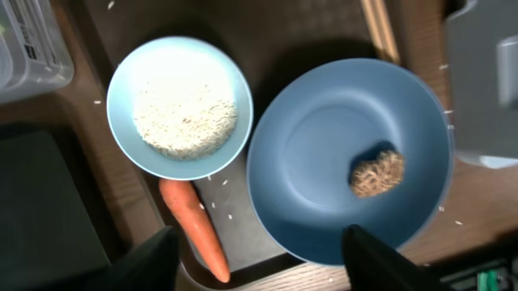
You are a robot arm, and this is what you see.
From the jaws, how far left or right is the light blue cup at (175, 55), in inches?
left 3 inches
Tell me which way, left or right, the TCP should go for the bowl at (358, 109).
right
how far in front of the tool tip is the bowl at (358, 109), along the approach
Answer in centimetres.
20 centimetres
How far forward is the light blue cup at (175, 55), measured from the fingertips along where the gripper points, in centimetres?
16 centimetres
